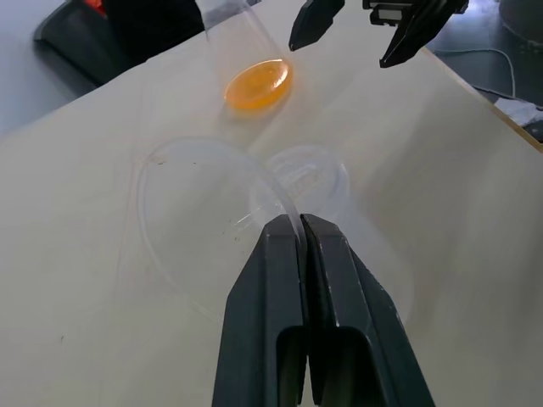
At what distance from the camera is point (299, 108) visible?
383mm

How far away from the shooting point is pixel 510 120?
273 millimetres

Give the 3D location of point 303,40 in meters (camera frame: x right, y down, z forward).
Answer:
(0.025, -0.131, 0.263)

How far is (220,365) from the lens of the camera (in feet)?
0.18

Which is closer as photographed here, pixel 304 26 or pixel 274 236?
pixel 274 236

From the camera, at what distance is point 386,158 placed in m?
0.29

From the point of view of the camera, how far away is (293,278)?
0.07 meters

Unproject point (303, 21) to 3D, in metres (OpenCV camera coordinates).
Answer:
(0.024, -0.141, 0.255)

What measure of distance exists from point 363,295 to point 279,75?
39.8cm

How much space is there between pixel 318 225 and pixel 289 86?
1.207ft

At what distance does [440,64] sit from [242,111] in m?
0.23

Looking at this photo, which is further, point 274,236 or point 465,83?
point 465,83

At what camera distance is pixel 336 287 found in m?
0.07

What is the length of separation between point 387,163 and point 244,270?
242 mm

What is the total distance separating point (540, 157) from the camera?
0.797ft

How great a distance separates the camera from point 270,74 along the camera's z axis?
1.405 feet

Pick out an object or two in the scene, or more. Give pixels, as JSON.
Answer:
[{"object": "clear plastic funnel", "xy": [199, 211]}]
